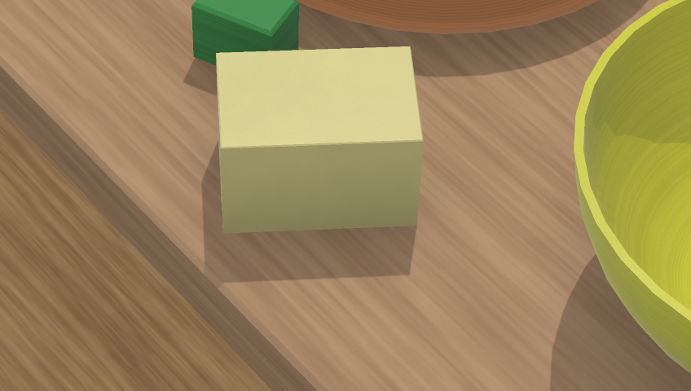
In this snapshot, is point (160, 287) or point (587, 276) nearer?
point (587, 276)

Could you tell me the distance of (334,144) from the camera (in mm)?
688

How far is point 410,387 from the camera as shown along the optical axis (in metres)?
0.676

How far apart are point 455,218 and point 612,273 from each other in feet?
0.335

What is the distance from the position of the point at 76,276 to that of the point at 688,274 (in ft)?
3.744

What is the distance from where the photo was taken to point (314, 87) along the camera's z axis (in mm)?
705

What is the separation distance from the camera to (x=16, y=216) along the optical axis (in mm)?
1833

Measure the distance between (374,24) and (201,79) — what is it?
6.7 cm

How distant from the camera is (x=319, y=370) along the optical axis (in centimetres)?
67.9

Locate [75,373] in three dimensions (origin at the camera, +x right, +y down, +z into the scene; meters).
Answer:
(-0.224, 0.148, 1.720)

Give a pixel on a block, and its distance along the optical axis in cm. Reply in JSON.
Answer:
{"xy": [319, 139], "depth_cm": 68.8}

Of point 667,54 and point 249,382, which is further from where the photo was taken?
point 249,382

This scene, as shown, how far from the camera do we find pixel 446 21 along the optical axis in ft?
2.528

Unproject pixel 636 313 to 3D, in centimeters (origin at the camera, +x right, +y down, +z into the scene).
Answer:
(8.9, 3.6, 63.5)

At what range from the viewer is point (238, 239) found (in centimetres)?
71.6

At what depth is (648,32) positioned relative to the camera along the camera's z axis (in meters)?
0.692

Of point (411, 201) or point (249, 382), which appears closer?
point (411, 201)

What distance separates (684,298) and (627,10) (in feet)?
0.486
